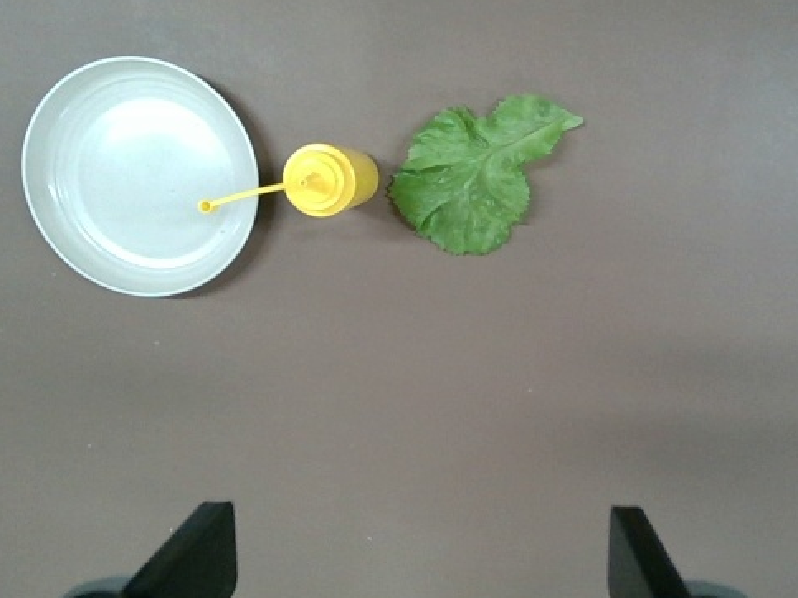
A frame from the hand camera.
* **breadth of the lettuce leaf at x=460, y=187 (cm):** 10.6
* **sensor-to-lettuce leaf at x=460, y=187 distance (cm):** 54.3
